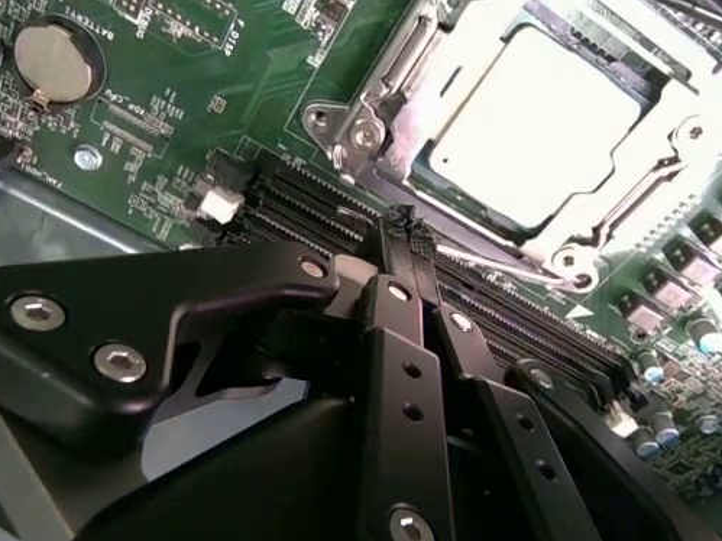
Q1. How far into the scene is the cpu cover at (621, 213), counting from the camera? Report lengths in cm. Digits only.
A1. 16.2

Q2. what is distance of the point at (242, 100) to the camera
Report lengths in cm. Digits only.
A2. 15.5

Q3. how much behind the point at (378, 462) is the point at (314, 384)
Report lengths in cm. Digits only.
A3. 4.1

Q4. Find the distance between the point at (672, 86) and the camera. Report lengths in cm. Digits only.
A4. 13.9

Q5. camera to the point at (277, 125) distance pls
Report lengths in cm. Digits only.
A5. 15.8

